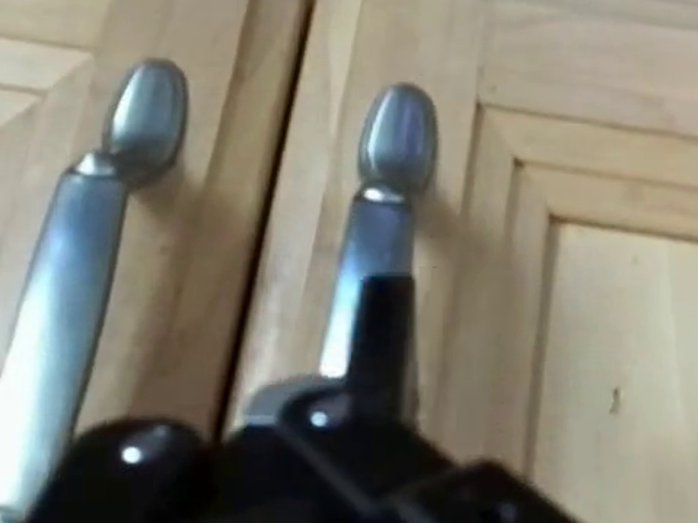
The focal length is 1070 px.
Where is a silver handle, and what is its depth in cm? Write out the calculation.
Location: (75, 257)
Edges: (22, 294), (103, 324)
Span in the image = √((103 - 22)² + (324 - 294)²) = 86 px
Actual span ≈ 1.4 cm
Depth = focal length × actual span / span in the image = 1070 × 1.4 / 86 = 17.4 cm
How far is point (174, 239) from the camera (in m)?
0.21
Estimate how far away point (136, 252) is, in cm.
20.5
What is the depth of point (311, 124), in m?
0.22
